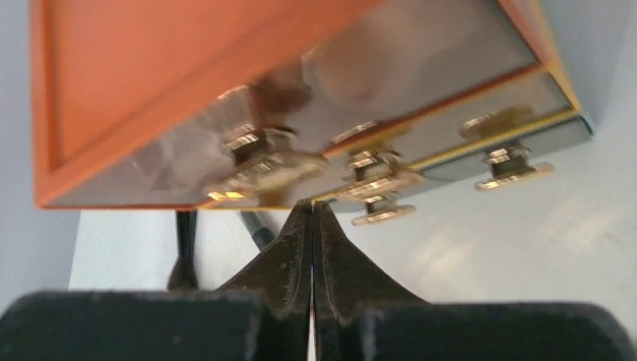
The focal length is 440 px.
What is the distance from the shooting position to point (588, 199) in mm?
241

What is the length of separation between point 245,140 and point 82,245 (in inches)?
21.60

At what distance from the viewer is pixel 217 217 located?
0.425 m

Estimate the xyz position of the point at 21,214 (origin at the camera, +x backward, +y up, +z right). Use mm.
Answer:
(-591, -45, -402)

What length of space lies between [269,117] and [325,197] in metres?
0.118

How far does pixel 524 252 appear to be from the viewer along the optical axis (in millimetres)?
259

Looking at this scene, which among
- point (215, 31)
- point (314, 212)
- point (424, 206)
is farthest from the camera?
point (424, 206)

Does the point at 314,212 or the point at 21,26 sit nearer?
the point at 314,212

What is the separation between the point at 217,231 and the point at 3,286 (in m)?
0.380

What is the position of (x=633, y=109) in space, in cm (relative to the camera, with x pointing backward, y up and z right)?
(-23.0, 3.8, 16.8)

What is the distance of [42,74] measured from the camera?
159mm

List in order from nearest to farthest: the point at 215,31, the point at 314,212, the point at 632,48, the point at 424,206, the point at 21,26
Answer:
the point at 215,31 → the point at 314,212 → the point at 632,48 → the point at 424,206 → the point at 21,26

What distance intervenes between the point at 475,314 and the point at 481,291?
0.859 feet

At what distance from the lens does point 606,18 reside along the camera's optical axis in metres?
0.239

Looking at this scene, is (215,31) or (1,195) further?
(1,195)

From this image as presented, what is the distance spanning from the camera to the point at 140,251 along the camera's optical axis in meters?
0.500

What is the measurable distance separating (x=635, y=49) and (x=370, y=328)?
0.271 metres

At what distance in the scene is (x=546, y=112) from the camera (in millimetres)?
172

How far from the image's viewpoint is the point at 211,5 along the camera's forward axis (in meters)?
0.108

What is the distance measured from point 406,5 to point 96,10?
116mm

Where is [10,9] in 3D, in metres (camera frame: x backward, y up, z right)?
(-0.530, 0.213, -0.384)

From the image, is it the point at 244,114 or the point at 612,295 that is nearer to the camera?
the point at 244,114

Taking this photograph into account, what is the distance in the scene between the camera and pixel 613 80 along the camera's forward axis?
236mm
